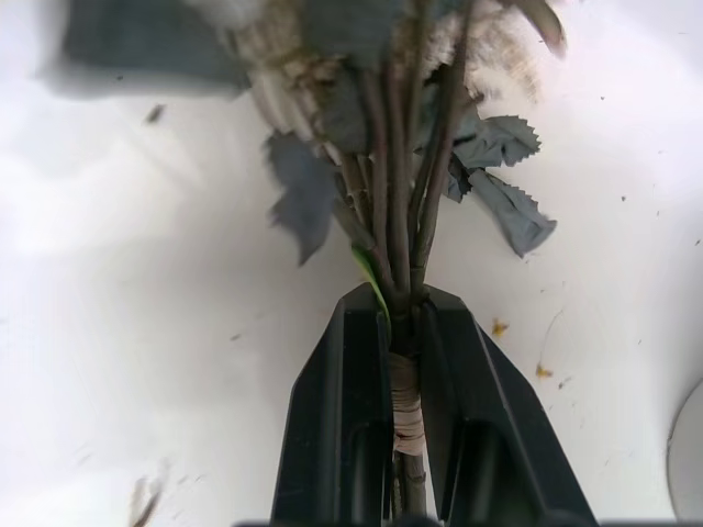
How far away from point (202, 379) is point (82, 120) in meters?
0.082

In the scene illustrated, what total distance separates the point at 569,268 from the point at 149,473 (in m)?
0.143

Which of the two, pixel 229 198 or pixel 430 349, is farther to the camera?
pixel 229 198

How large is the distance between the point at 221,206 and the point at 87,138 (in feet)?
0.140

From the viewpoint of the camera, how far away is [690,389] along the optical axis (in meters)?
0.149

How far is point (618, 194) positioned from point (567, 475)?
123 millimetres

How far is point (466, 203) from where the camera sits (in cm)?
13.8

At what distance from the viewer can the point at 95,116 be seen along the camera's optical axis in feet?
0.403

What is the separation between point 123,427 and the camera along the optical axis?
11.8cm

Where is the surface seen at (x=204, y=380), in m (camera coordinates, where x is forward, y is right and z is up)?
(0.122, -0.041, -0.033)

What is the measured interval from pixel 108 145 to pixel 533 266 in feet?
0.443

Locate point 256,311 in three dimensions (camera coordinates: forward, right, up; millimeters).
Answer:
(124, -27, -13)

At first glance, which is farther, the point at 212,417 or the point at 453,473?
the point at 212,417

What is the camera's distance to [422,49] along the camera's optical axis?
9.5cm

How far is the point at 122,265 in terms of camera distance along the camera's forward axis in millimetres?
121

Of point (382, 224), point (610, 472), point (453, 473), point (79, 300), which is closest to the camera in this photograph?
point (453, 473)

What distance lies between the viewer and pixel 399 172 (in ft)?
0.307

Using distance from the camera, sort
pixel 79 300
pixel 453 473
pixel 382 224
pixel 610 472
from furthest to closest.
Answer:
pixel 610 472
pixel 79 300
pixel 382 224
pixel 453 473

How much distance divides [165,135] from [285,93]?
0.044 metres

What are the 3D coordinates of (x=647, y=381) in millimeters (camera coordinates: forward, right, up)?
(146, 102, -40)

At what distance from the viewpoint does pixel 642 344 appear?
147 millimetres

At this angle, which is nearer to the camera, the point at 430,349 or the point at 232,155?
the point at 430,349

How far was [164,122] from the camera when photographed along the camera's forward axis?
0.408 ft
